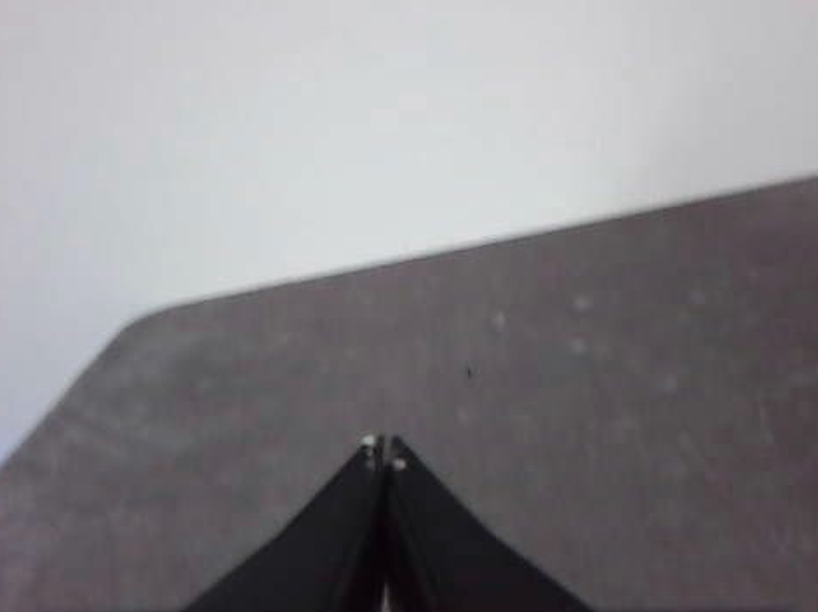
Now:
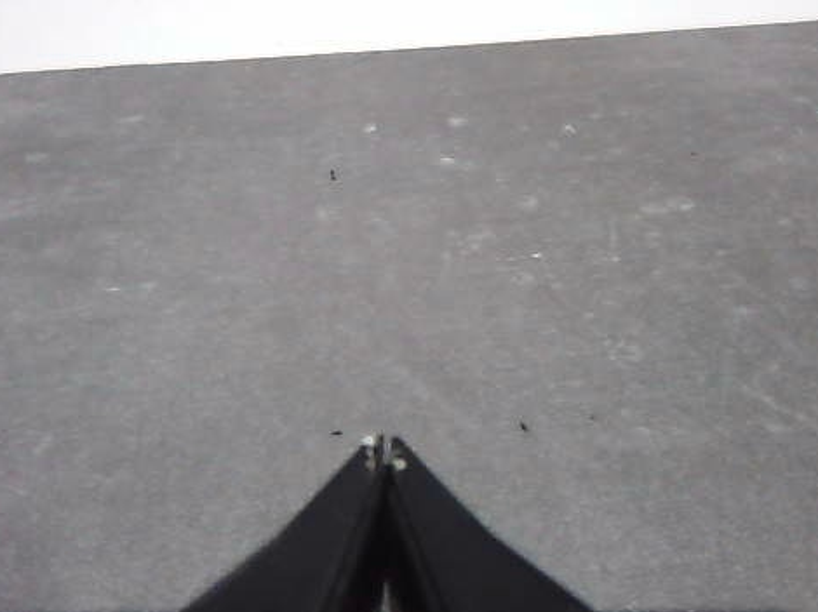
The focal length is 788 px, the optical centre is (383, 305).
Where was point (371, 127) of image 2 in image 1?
[500, 319]
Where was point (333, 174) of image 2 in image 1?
[469, 372]
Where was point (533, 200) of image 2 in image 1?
[669, 379]
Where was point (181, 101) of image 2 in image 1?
[324, 313]
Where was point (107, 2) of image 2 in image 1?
[255, 235]
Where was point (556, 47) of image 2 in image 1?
[671, 213]
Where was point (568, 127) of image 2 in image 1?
[695, 296]
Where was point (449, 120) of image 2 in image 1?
[575, 302]
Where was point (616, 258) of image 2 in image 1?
[766, 435]
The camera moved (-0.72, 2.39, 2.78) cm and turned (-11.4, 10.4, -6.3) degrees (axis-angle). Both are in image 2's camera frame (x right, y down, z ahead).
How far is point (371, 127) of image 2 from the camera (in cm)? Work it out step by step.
Same point in image 1: (500, 319)
Lens distortion: small
With the camera's turn undone = (500, 319) rotated by (11.4, -10.4, 6.3) degrees = (363, 166)
Disparity in y = 166 − 127 = 39 px
Pixels from centre = 166 − 305 = -139 px
Depth = (focal length × move down − pixels from centre × move ahead) ÷ disparity = (788 × 2.39 − (-139) × 2.78) ÷ 39 = (1883.32 − (-386.42)) ÷ 39 = 2269.74 ÷ 39 = 58.2 cm
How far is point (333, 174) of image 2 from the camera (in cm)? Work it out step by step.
Same point in image 1: (469, 372)
Lens distortion: small
With the camera's turn undone = (469, 372) rotated by (11.4, -10.4, 6.3) degrees = (326, 216)
Disparity in y = 216 − 174 = 42 px
Pixels from centre = 216 − 305 = -89 px
Depth = (focal length × move down − pixels from centre × move ahead) ÷ disparity = (788 × 2.39 − (-89) × 2.78) ÷ 42 = (1883.32 − (-247.42)) ÷ 42 = 2130.74 ÷ 42 = 50.7 cm
